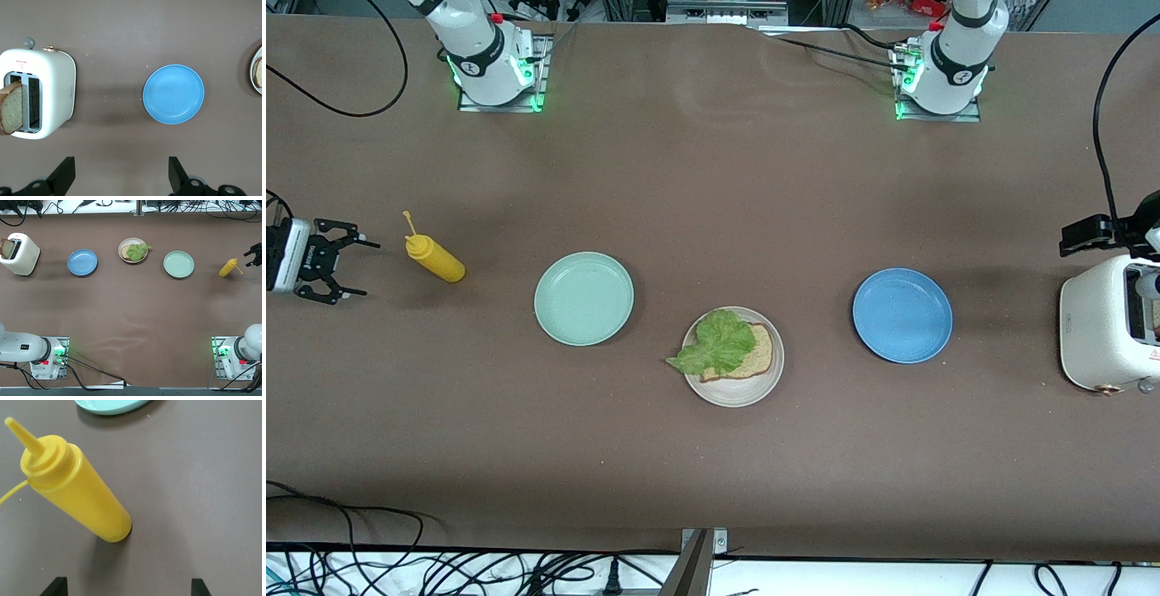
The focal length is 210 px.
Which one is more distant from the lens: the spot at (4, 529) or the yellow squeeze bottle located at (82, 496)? spot at (4, 529)
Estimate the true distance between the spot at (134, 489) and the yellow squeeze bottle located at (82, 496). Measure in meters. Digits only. 0.133
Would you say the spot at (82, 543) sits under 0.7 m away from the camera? Yes.
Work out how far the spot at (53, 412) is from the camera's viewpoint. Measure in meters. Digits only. 0.451
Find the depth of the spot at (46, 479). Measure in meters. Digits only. 0.151
